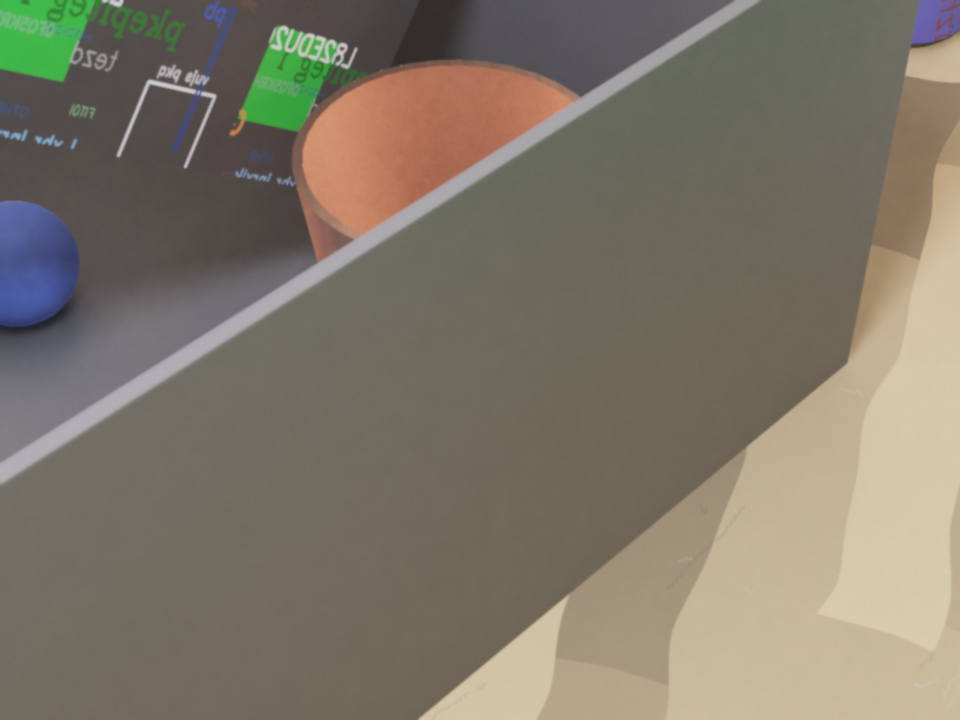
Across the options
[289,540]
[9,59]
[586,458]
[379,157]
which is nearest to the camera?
[289,540]

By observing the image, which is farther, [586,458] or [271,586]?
[586,458]

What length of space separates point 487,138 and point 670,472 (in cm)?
11.5

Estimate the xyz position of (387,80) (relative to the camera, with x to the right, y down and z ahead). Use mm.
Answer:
(-27, -82, 542)

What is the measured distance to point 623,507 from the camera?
0.52m

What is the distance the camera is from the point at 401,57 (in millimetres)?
672

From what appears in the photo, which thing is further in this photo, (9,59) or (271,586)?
(9,59)

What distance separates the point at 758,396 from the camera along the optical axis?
549 mm

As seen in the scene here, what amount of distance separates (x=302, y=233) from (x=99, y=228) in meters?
0.07

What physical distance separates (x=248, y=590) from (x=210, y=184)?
0.28 m

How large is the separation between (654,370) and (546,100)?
0.321 feet

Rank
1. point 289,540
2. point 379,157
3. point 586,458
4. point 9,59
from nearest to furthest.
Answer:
point 289,540
point 9,59
point 586,458
point 379,157

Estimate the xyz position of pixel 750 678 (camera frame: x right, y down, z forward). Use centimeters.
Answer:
(7.3, 8.6, 50.1)

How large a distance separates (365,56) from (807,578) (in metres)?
0.20

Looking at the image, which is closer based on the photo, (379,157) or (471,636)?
(471,636)

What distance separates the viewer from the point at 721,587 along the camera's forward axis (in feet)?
1.72

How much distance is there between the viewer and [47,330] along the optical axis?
593 millimetres

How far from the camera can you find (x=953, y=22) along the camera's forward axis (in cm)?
70.6

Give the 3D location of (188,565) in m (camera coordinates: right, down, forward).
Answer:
(-0.059, 0.042, 0.377)

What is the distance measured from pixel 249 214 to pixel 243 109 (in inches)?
4.51

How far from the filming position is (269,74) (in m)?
0.53

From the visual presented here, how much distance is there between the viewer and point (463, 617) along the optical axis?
480mm

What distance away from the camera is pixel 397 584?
44.5 centimetres
